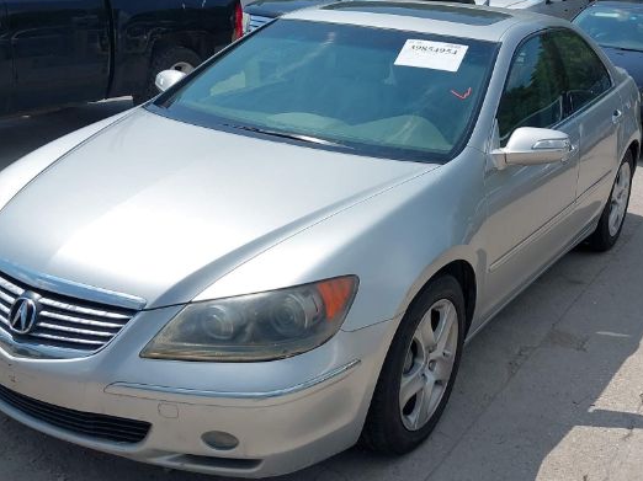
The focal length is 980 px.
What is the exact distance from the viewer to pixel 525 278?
4964mm

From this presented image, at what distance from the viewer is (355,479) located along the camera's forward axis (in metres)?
3.76

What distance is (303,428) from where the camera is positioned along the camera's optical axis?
10.8 feet

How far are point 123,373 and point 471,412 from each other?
5.85 feet

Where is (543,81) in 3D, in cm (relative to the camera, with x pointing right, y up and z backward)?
(116, 83, -508)

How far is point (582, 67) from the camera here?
5770 mm

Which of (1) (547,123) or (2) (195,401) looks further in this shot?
(1) (547,123)

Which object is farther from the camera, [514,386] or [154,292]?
[514,386]

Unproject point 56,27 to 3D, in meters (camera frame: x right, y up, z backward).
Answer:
(-2.14, 1.72, -7.96)

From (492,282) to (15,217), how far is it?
81.6 inches

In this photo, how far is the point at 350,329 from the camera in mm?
3354

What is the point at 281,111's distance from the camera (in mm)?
4595

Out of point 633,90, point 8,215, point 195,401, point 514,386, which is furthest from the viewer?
point 633,90

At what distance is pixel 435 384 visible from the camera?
403cm

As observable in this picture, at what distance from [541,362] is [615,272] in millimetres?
1643

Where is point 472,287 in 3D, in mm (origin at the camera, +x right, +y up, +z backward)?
(650, -201, -4202)

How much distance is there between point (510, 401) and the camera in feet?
14.7

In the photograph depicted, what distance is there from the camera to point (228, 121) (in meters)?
4.59

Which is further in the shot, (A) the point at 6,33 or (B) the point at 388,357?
(A) the point at 6,33

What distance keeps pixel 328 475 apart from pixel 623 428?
4.60ft

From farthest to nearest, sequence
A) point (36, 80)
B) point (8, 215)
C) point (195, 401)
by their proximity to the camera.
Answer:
1. point (36, 80)
2. point (8, 215)
3. point (195, 401)

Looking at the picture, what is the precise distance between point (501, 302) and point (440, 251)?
103 cm

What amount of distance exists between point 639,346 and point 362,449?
2.04m
